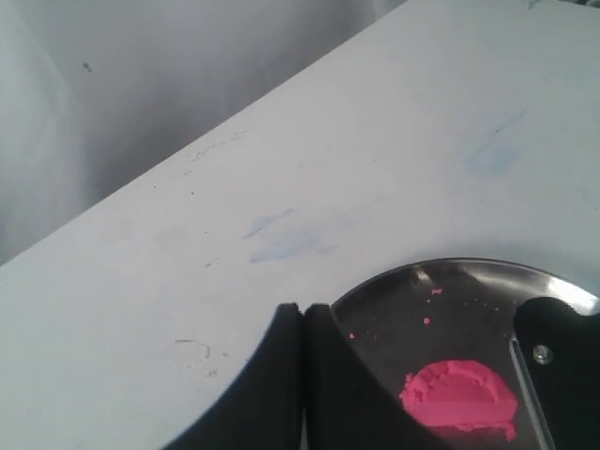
* **the spot at (429, 302) depth (from camera) (millimeters):** 381
* **the spot at (233, 183) depth (from camera) (millimeters):** 528
* **the spot at (426, 355) depth (from camera) (millimeters):** 353
* **the spot at (69, 186) depth (from camera) (millimeters):** 584
* **the spot at (86, 216) depth (from camera) (millimeters):** 536
